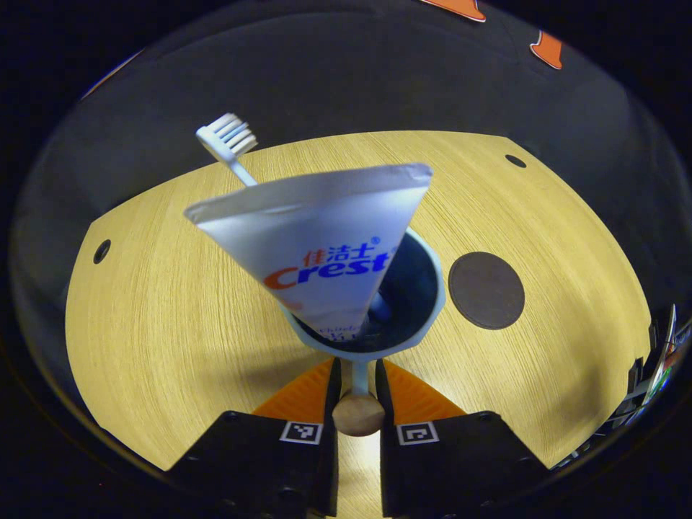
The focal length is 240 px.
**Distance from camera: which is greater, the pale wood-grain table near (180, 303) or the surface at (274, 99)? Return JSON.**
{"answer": "surface at (274, 99)"}

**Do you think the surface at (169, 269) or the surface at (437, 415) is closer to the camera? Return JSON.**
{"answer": "surface at (437, 415)"}

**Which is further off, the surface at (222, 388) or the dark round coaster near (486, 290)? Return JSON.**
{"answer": "dark round coaster near (486, 290)"}

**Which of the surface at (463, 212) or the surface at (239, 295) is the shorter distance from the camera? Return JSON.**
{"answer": "surface at (239, 295)"}

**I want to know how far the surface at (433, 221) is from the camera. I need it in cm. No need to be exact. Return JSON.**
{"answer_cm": 29}

